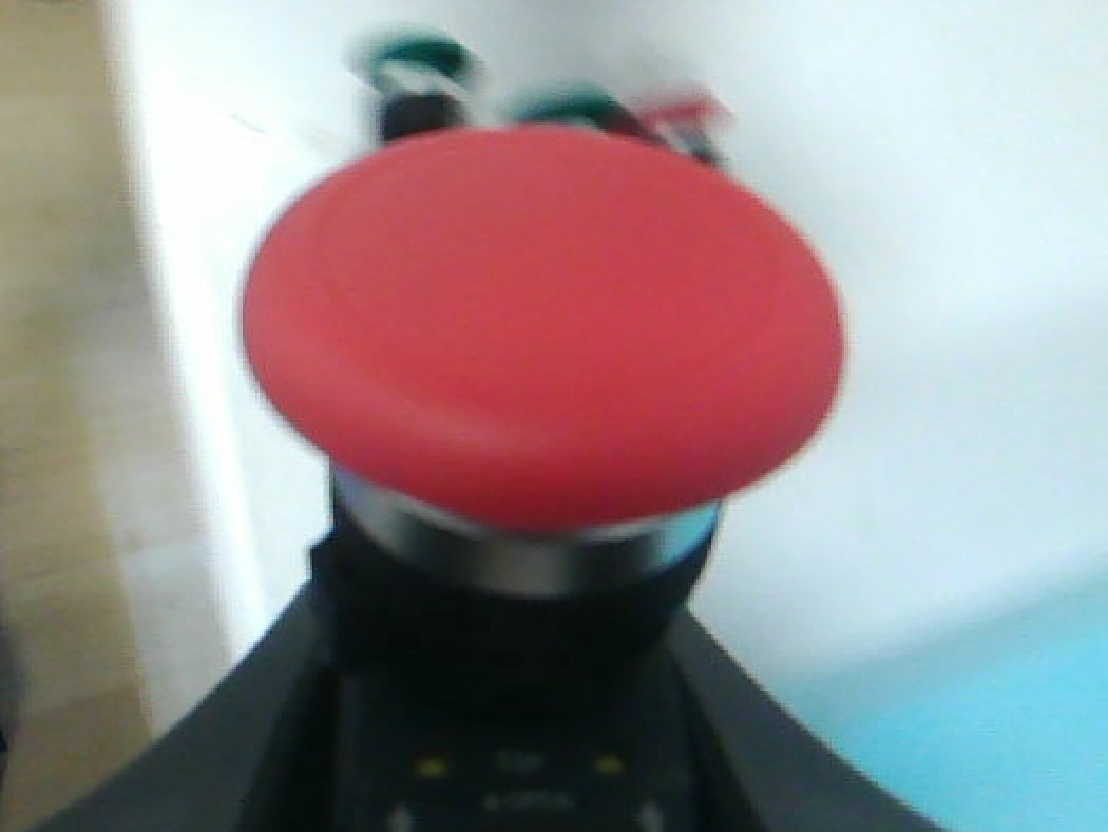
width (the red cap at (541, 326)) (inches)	1.7
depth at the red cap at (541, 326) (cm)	7.3
